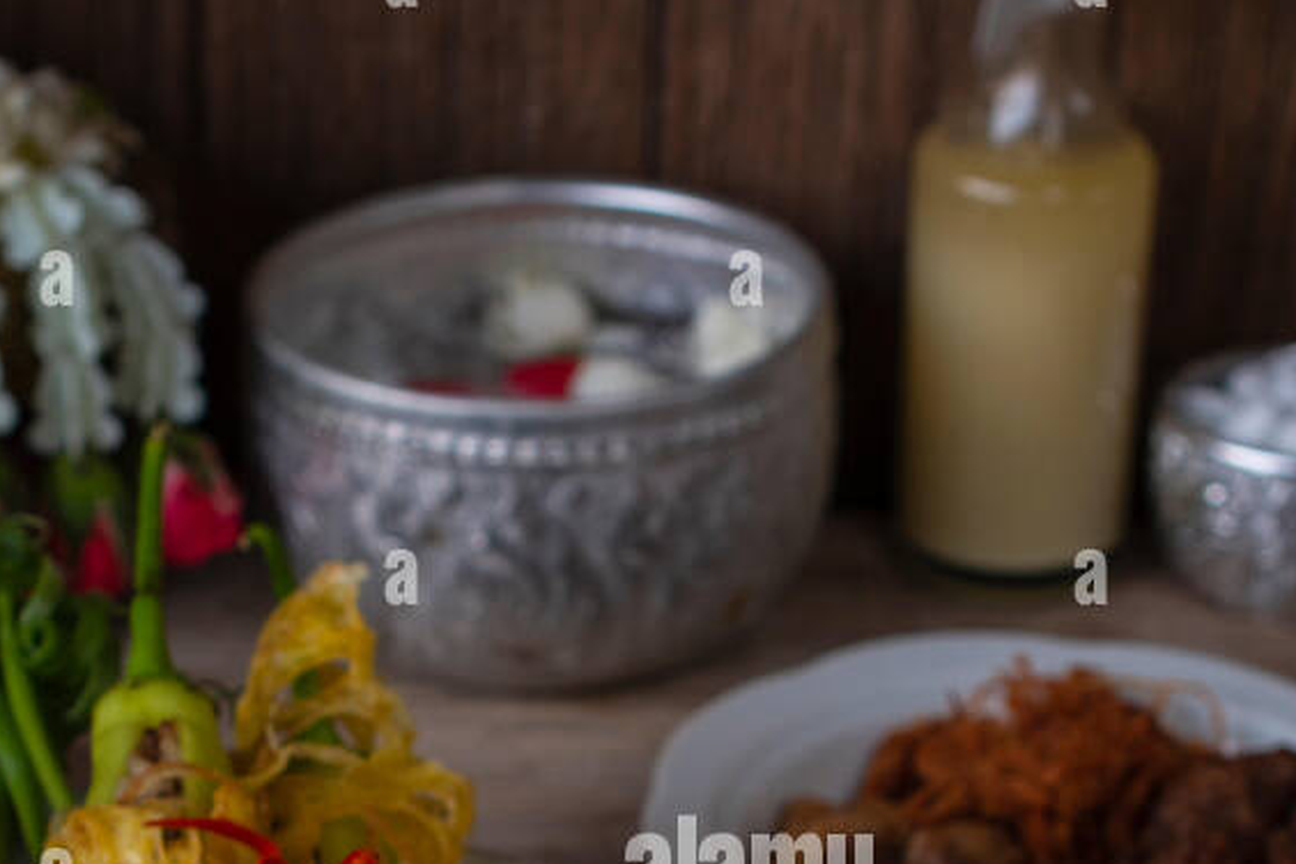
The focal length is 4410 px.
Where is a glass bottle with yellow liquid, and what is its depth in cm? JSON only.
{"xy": [1030, 240], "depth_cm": 105.0}
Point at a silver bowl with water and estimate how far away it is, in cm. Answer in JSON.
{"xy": [541, 472], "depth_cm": 100.0}
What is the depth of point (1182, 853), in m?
0.923
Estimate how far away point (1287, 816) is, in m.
0.933
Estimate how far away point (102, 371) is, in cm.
106.0
